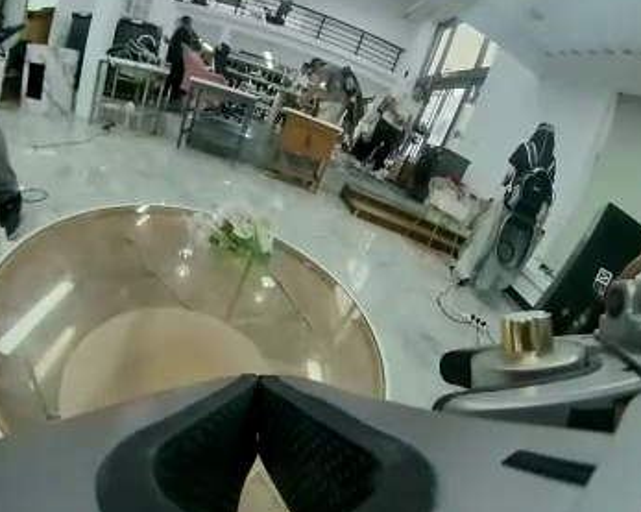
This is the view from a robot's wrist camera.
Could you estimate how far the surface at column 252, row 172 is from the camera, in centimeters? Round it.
280 centimeters

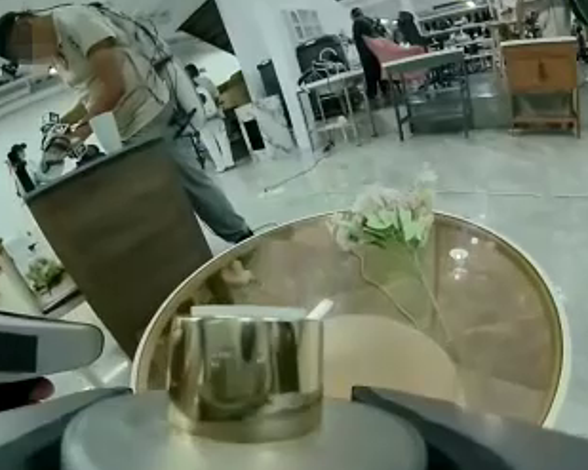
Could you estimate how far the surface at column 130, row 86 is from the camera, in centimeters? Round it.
96 centimeters

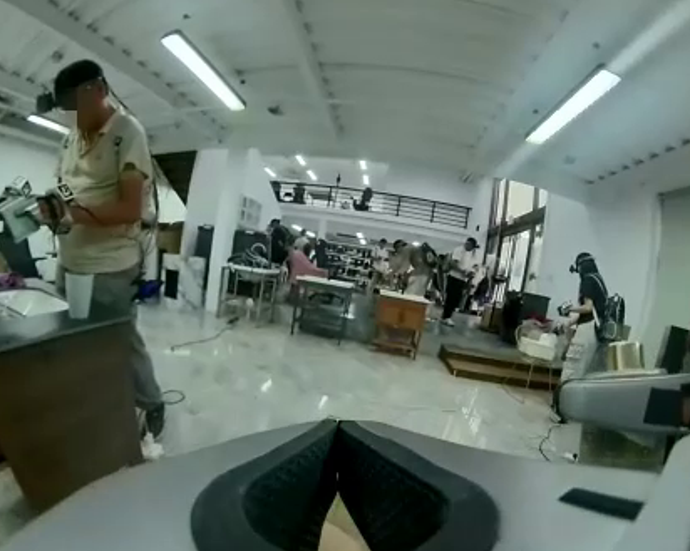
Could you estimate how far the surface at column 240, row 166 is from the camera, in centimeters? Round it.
346 centimeters

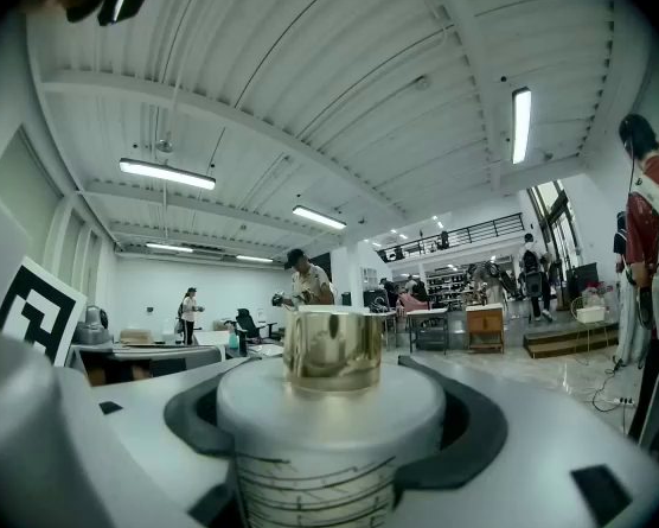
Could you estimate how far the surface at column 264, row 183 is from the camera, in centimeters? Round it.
245 centimeters

